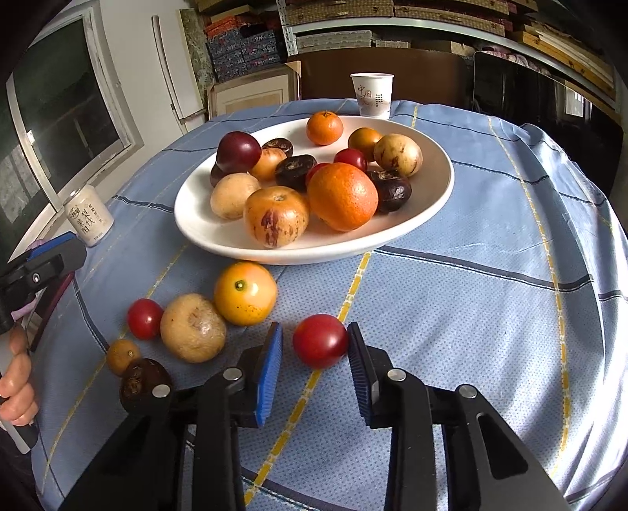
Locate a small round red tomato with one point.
(x=320, y=340)
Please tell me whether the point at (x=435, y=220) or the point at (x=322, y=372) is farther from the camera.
The point at (x=435, y=220), I'd say.
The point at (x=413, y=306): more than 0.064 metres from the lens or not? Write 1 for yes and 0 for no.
1
